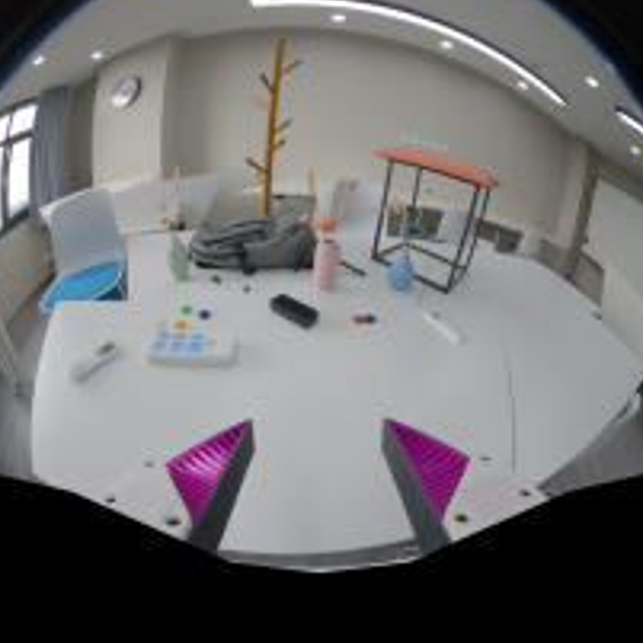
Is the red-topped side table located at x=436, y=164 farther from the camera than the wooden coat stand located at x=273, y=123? no
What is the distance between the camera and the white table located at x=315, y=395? approx. 544 millimetres
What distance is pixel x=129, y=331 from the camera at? approx. 624 millimetres
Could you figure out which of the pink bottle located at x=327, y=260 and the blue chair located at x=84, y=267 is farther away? the blue chair
